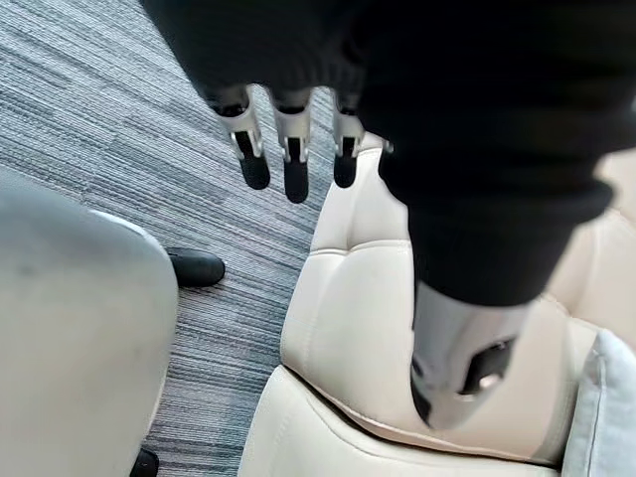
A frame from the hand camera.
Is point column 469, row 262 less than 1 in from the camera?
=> Nope.
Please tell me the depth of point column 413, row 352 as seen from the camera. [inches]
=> Approximately 3.5 in.
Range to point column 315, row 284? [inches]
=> Approximately 18.5 in.
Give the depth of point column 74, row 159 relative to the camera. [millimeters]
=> Approximately 482 mm.
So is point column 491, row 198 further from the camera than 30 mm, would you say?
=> Yep.
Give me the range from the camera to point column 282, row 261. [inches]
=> Approximately 24.9 in.
